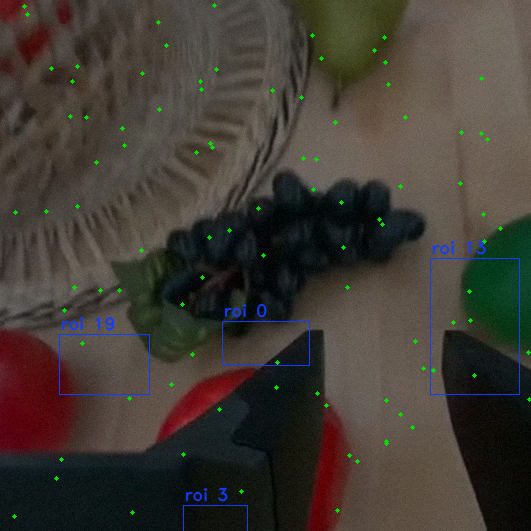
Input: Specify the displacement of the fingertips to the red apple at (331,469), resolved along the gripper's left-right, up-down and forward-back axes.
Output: left by 0.013 m, down by 0.074 m, forward by 0.044 m
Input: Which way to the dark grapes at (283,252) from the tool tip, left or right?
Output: left
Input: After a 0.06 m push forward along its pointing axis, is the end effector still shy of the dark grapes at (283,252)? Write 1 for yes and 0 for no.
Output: 1
